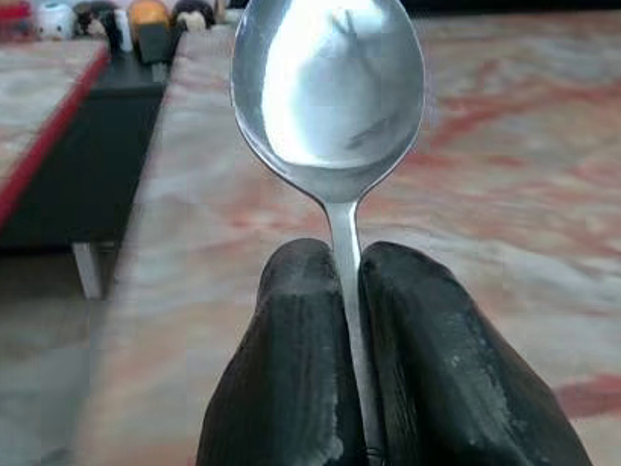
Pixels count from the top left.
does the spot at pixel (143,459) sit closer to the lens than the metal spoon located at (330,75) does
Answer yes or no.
no
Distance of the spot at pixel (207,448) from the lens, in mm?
Somewhere near 65mm.
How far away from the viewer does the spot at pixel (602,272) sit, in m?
It's about 0.290m away.
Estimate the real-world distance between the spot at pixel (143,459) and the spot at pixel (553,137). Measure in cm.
Somewhere around 35.5cm.
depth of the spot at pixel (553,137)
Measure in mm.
About 437mm from the camera.
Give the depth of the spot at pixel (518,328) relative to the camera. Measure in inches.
Maybe 10.1in.
